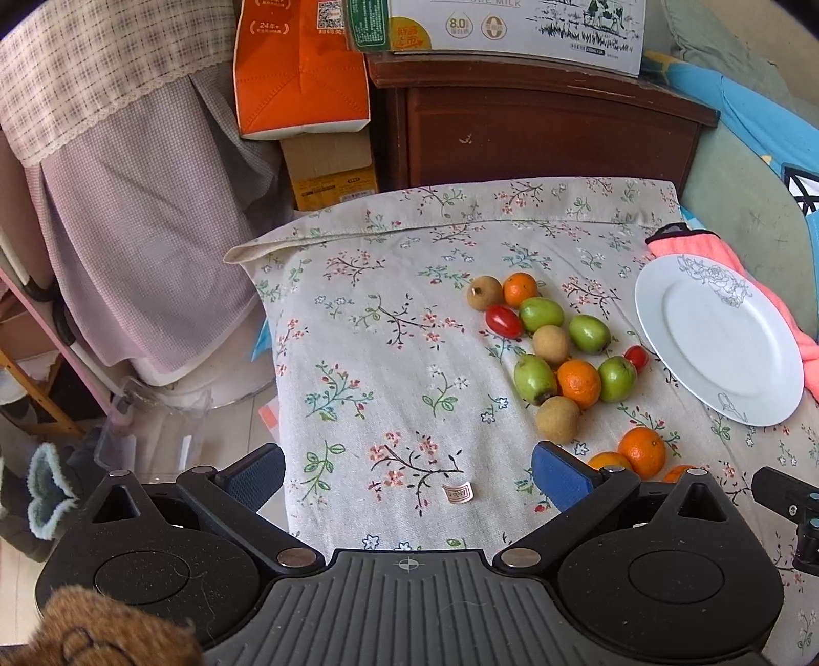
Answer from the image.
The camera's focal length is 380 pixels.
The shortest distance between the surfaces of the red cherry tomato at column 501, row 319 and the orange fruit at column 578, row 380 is 47 mm.
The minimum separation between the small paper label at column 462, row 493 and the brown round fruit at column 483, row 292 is 140 mm.
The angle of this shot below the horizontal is 47 degrees.
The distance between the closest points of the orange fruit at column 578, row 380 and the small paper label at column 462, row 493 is 82 mm.
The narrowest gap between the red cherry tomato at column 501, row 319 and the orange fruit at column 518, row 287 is 13 mm.
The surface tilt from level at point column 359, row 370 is 0 degrees.
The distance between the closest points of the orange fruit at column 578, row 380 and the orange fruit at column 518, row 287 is 72 mm.
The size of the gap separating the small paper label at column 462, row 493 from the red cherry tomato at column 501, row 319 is 117 mm.
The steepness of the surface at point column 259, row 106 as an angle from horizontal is 77 degrees.
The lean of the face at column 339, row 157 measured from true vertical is 6 degrees.
